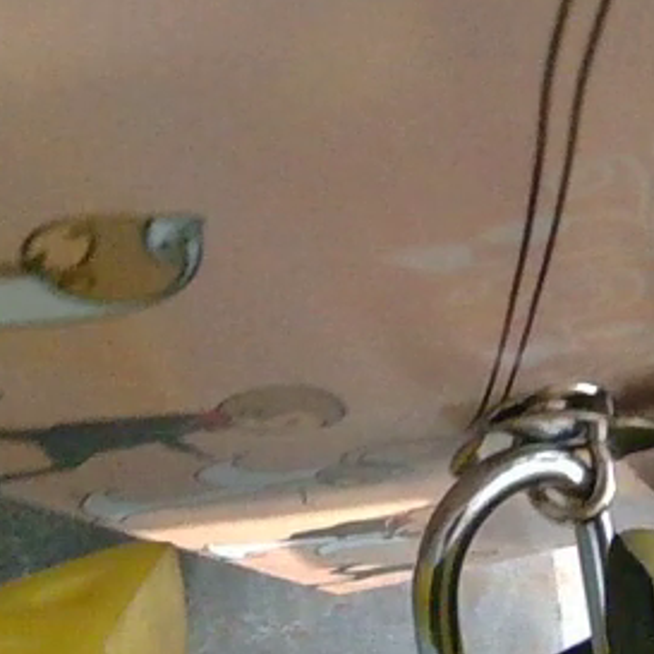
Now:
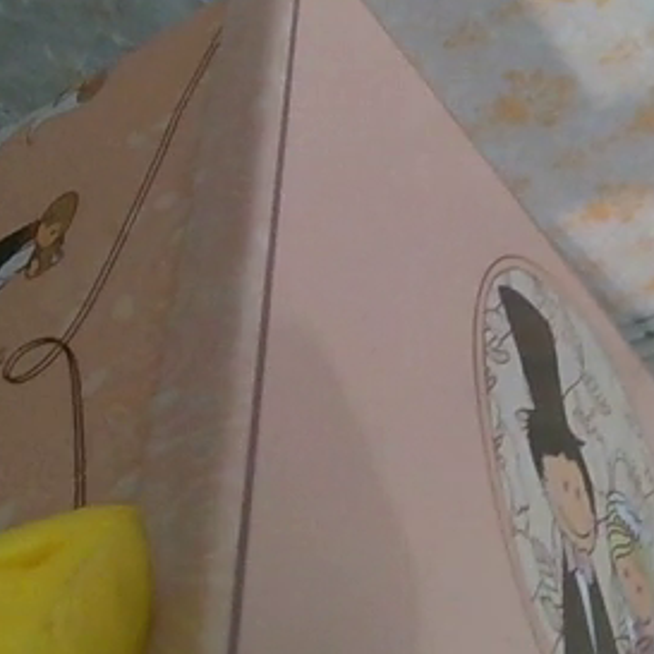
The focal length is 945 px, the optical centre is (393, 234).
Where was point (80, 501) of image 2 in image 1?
moved
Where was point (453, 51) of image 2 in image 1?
out of view
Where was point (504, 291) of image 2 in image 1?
out of view
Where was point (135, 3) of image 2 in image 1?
out of view
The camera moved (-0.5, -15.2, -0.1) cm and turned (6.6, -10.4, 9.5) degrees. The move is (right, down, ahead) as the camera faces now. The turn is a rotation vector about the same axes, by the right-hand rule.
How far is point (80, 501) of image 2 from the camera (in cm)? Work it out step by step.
Match in image 1: it moved, so can't triangulate
Depth by eye ≈ 11.2 cm
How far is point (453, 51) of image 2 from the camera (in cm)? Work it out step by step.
Match in image 1: out of view, so can't triangulate
Depth by eye ≈ 49.7 cm
